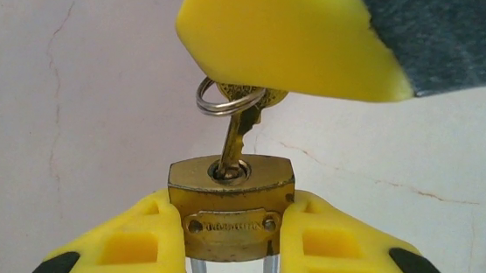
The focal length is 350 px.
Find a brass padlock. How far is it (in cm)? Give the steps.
Location: (231, 217)
Endpoints: (177, 208), (286, 208)
Apparent size = 286 - 177 = 109 px
Actual size ≈ 2.6 cm
Depth = focal length · actual size / apparent size = 350 · 2.6 / 109 = 8.3 cm
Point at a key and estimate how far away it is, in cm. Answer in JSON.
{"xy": [229, 170], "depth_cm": 8.5}
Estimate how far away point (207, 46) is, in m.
0.063
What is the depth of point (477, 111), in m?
0.221
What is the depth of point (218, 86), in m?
0.076
